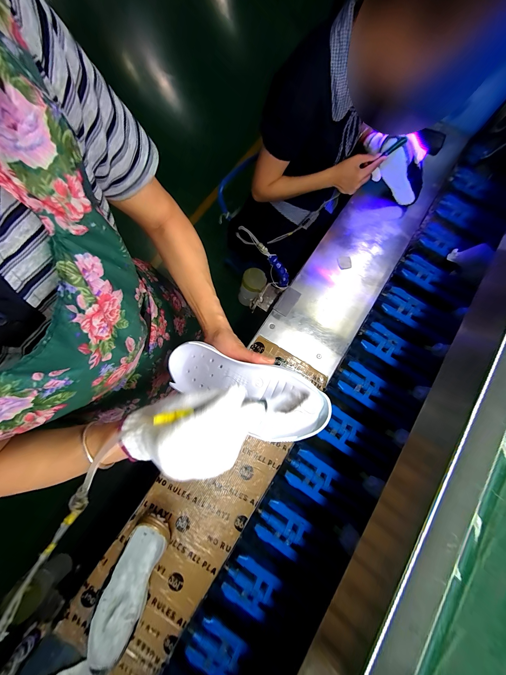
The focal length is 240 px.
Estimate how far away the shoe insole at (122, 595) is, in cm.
50.6
